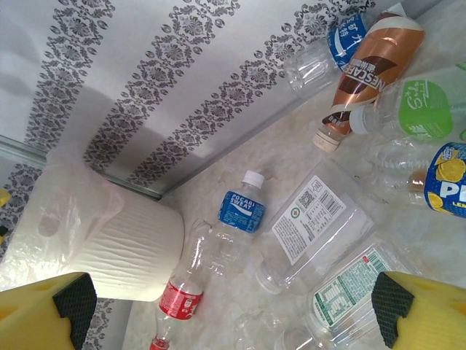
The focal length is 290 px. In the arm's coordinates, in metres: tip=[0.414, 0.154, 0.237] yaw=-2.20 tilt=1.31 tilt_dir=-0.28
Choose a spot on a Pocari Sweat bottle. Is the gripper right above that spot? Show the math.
Pocari Sweat bottle: pixel (242, 211)
Going straight down, the gripper lands: right of the image
Offset right in the image: about -0.194 m
Offset up in the image: about 0.194 m
Image right, in the arm's axes = (cos(yaw), sin(yaw)) = (cos(-2.20), sin(-2.20)) = (-0.589, -0.808)
Image up, in the arm's axes = (-sin(yaw), cos(yaw)) = (0.808, -0.589)
Move = offset right * image right + offset up * image up = -0.194 * (-0.589, -0.808) + 0.194 * (0.808, -0.589) = (0.271, 0.042) m
Target = tip + move = (0.414, 0.154) + (0.271, 0.042) = (0.685, 0.196) m
Distance to move = sqrt(0.271^2 + 0.042^2) = 0.274 m
Lined up (within 0.02 m)? 0.274 >= 0.02, so no
